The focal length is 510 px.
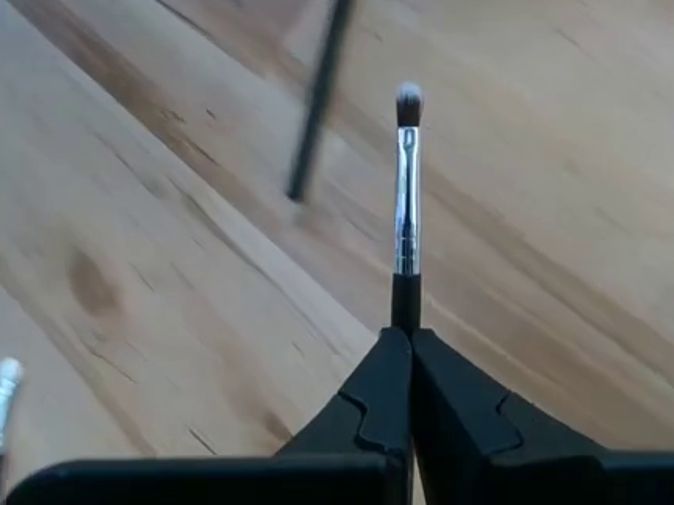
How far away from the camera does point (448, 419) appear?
0.239 ft

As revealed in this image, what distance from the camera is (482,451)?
0.193ft

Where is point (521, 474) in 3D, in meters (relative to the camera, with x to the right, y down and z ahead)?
(0.019, 0.023, 0.050)

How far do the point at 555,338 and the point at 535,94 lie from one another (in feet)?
0.244

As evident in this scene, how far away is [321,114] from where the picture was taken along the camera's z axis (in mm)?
181

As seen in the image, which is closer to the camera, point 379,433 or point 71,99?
point 379,433

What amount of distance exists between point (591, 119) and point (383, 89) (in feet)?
0.221

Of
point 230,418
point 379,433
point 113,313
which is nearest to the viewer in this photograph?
point 379,433

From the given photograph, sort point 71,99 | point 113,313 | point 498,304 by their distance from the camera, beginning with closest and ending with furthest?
point 498,304, point 113,313, point 71,99

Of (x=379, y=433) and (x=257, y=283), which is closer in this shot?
(x=379, y=433)

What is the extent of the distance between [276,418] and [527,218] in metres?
0.104

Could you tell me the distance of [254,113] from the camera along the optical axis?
193 millimetres

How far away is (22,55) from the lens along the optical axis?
250 millimetres

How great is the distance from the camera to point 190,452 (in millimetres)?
182

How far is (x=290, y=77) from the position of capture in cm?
18.9

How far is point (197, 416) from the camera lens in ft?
0.599

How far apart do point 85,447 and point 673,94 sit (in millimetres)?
236

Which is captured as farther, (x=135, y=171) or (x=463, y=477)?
(x=135, y=171)

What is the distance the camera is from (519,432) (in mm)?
62

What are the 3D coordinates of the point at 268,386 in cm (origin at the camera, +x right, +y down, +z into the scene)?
(-2.3, 4.6, 17.4)

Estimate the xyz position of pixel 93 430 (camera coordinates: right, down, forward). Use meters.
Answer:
(-0.095, 0.069, 0.200)

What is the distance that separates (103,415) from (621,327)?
0.185m

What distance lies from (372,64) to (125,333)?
0.138 m
